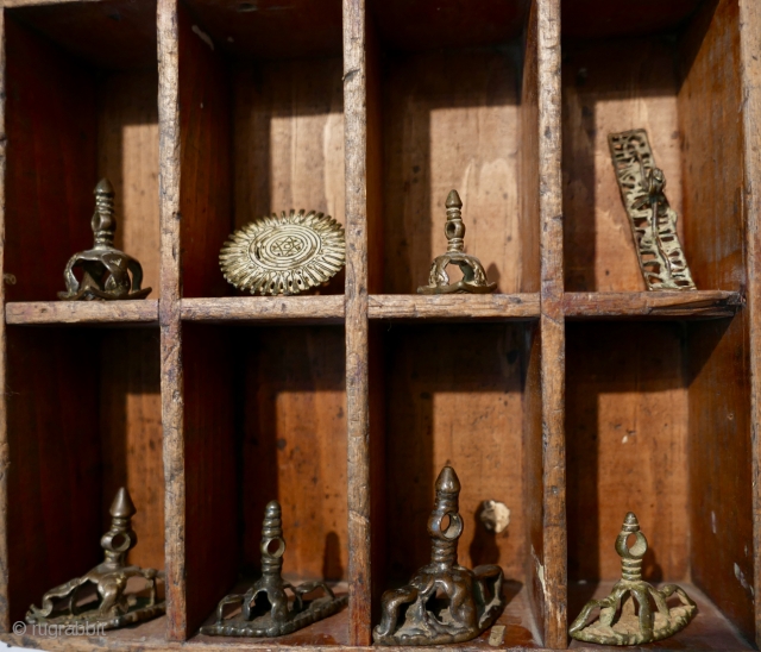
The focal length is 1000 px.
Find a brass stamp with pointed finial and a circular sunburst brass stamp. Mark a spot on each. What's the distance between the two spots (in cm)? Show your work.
Brass stamp with pointed finial: pixel (444, 578), depth ≈ 31.5 cm
Circular sunburst brass stamp: pixel (284, 254), depth ≈ 33.7 cm
Offset across the image ≈ 11.7 cm
Depth offset = 33.7 - 31.5 = 2.2 cm
Distance = sqrt(offset across the image^2 + depth offset^2) = sqrt(11.7^2 + 2.2^2) = 11.9 cm
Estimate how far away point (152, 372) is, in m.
0.371
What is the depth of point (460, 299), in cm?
30.8
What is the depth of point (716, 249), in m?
0.325
